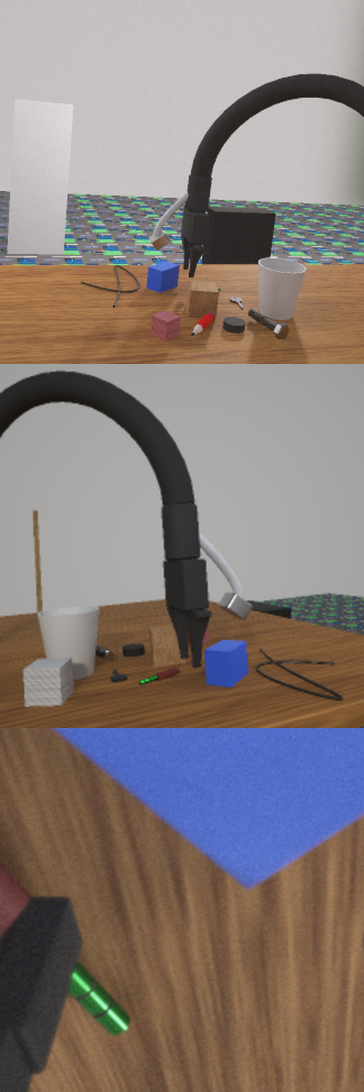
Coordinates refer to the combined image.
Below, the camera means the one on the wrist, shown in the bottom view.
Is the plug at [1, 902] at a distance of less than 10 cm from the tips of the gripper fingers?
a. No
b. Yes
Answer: b
